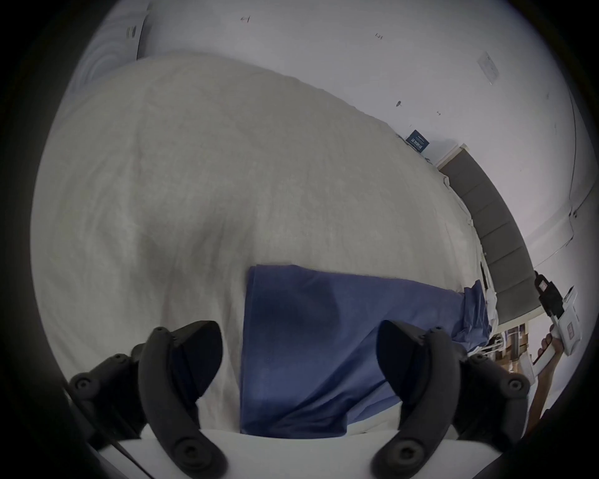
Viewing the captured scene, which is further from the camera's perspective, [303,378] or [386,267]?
[386,267]

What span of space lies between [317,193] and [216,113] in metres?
0.224

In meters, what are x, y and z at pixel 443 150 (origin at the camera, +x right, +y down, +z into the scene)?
(1.100, -0.688, 0.942)

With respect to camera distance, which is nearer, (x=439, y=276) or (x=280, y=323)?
(x=280, y=323)

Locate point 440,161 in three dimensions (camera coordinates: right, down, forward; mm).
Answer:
(1092, -618, 1006)

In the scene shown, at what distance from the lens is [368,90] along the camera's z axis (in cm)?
71.6

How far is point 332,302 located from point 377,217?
0.176 meters

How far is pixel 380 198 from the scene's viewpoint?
30.9cm

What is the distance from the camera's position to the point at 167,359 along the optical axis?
0.138ft

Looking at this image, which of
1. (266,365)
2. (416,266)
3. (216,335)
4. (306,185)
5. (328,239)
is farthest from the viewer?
(416,266)

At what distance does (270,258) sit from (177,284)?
0.086 meters

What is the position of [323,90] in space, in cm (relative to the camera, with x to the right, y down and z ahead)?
(11.8, -75.8, 67.9)

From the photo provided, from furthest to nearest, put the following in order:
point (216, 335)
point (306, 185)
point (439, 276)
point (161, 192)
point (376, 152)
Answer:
point (376, 152), point (439, 276), point (306, 185), point (161, 192), point (216, 335)

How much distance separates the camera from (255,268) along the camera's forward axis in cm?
15.1

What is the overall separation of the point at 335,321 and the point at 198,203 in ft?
0.576

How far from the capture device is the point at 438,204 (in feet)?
1.709

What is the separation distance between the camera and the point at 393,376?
0.065 m

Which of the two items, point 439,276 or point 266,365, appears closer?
point 266,365

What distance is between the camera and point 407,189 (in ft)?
1.364

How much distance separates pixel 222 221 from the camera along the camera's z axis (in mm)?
157

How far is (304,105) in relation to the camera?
39.0 centimetres

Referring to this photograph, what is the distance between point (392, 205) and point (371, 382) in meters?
0.310

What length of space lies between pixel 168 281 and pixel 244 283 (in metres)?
0.064
